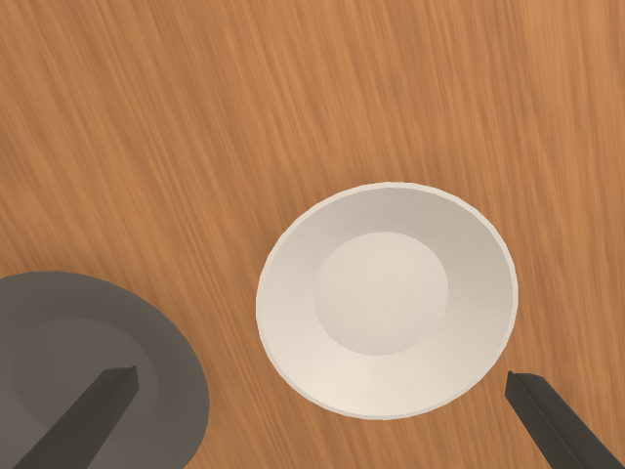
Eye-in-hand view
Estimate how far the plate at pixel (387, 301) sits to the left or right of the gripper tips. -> Right by 4.1 cm
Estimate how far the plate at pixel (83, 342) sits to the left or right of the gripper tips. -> Left by 15.0 cm
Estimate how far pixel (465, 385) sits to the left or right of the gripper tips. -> Right by 8.7 cm
